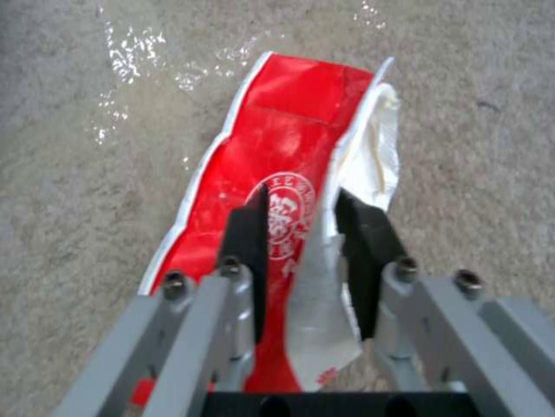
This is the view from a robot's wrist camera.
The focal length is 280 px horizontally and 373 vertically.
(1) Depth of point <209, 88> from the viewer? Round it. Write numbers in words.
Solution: Twenty centimetres.
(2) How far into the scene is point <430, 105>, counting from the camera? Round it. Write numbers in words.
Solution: Nineteen centimetres.
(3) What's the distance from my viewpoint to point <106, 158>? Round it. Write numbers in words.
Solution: Eighteen centimetres.
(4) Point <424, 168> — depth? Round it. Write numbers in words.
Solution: Seventeen centimetres.
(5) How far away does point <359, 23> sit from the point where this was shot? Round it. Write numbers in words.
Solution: Twenty-three centimetres.
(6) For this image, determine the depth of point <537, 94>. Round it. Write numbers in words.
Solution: Twenty centimetres.
